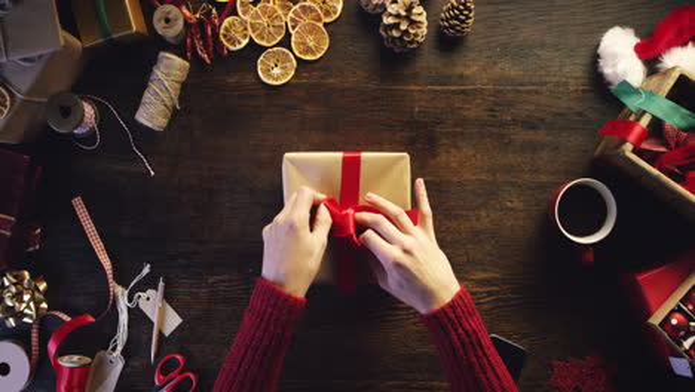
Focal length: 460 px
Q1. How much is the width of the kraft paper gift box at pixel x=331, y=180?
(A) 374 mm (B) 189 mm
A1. (B) 189 mm

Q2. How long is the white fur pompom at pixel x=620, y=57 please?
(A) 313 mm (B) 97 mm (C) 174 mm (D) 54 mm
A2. (B) 97 mm

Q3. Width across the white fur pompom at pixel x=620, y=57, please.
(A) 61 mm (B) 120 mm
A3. (A) 61 mm

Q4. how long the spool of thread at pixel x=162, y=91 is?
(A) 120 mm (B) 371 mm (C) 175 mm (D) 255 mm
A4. (A) 120 mm

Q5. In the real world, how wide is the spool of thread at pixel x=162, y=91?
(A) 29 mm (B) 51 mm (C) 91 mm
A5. (B) 51 mm

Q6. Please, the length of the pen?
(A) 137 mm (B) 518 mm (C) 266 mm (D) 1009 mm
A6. (A) 137 mm

